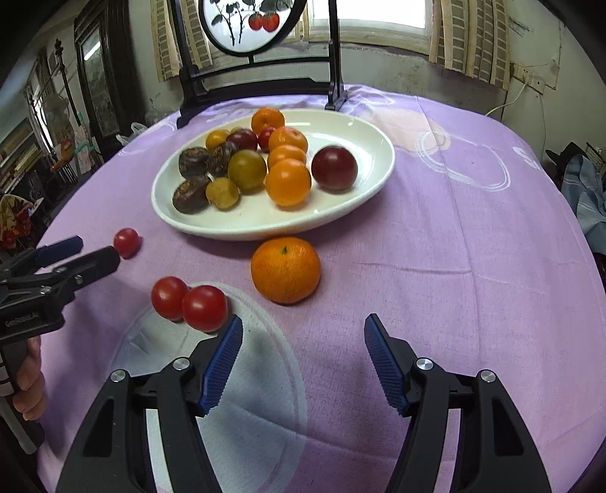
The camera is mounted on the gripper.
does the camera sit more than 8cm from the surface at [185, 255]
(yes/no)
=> yes
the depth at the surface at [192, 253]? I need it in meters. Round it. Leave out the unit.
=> 0.18
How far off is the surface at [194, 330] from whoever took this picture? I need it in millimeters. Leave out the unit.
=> 142
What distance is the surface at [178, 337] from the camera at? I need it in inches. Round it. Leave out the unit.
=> 5
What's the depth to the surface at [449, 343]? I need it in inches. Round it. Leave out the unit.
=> 5
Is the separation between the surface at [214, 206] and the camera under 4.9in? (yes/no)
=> no
